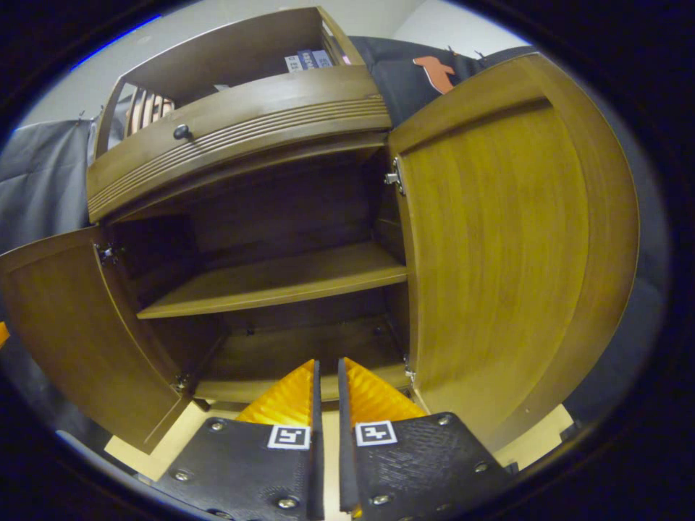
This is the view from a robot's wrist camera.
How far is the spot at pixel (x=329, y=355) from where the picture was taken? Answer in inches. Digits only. 22.5
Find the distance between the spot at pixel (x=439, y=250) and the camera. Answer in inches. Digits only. 9.5
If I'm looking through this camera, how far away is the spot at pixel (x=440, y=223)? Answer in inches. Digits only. 8.7
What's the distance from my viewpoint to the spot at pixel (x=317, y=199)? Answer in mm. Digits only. 574
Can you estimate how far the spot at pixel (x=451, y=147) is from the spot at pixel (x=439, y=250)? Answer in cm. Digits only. 12.4
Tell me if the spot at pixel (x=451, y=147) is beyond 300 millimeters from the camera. No
